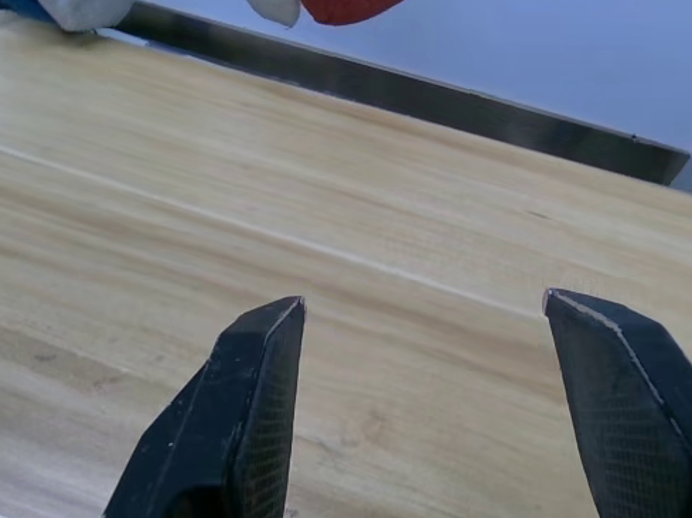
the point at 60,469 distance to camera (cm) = 19.8
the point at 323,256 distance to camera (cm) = 25.4
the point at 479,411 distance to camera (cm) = 21.1
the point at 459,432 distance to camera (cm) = 20.5
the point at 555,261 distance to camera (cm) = 25.6
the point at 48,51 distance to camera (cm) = 33.3
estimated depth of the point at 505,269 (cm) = 25.3
